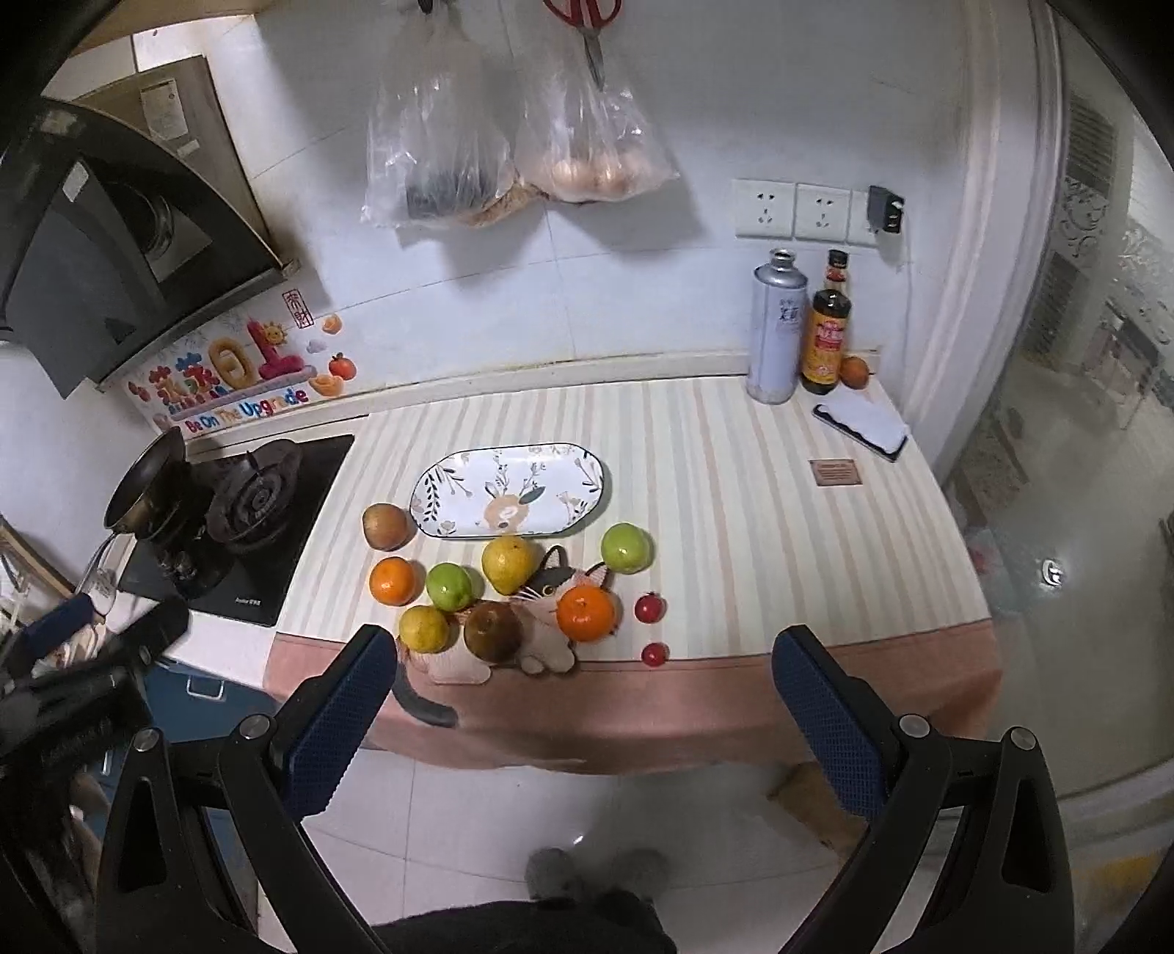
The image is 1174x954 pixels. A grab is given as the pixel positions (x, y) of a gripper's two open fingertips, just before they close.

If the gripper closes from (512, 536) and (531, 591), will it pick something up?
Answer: Yes

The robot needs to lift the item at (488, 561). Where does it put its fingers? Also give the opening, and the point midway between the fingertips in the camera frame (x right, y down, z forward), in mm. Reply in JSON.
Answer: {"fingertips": [[481, 583], [541, 550]], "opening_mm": 82, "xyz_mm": [-86, 81, 531]}

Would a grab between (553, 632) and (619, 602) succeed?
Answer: Yes

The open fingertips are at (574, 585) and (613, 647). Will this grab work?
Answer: Yes

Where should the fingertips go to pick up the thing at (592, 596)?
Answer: [[552, 630], [621, 605]]

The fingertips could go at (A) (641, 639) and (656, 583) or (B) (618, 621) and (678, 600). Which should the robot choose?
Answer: A

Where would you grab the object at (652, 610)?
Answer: [[624, 612], [671, 608]]

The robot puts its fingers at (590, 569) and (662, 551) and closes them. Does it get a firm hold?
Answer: Yes

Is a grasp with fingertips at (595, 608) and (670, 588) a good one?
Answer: No

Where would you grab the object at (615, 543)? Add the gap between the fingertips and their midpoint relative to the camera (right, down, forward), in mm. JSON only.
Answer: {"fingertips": [[594, 558], [655, 550]], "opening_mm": 73, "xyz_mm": [49, 67, 534]}

